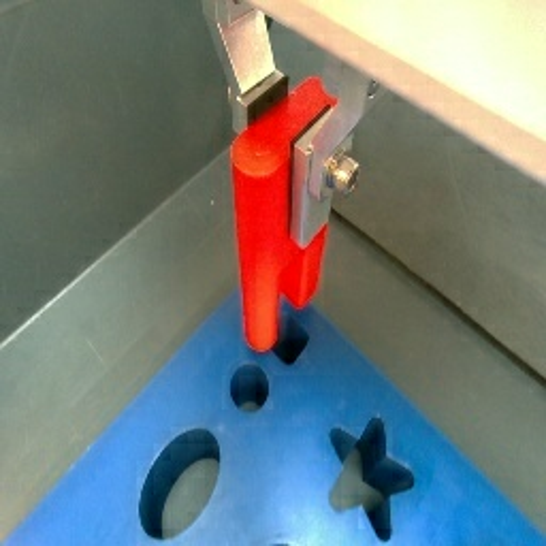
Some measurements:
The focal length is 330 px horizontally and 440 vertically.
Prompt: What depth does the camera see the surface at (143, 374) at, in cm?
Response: 24.9 cm

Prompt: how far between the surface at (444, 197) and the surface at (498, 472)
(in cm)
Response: 15.8 cm

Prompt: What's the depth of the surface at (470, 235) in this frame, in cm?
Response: 26.8 cm

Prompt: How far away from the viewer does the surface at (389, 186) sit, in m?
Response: 0.297 m

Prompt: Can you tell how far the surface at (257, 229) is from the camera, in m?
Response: 0.135 m

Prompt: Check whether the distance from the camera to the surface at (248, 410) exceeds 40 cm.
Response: No

